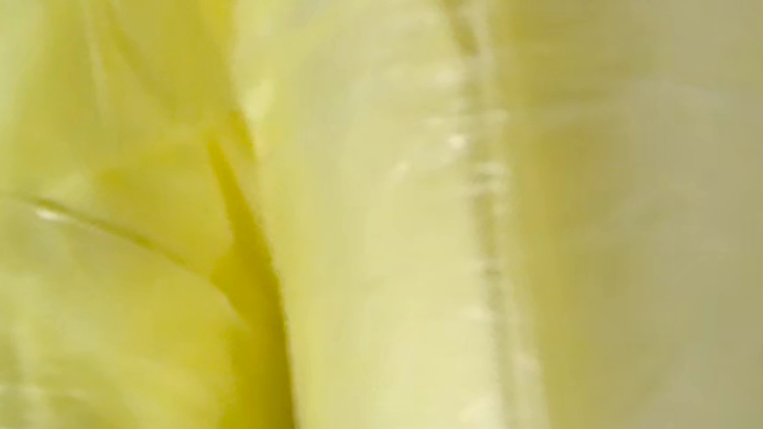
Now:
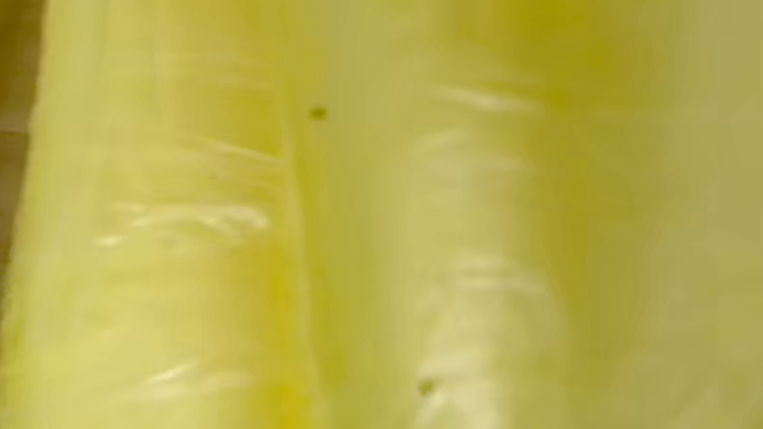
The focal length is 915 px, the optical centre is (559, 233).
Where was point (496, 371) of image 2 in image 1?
moved
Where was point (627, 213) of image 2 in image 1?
moved
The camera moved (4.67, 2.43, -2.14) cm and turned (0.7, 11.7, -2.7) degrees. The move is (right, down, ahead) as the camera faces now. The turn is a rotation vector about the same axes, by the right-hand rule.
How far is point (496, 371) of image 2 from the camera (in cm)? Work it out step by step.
Match in image 1: it moved, so can't triangulate
Depth by eye ~ 6.2 cm
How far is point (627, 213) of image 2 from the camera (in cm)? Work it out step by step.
Match in image 1: it moved, so can't triangulate
Depth by eye ~ 6.3 cm
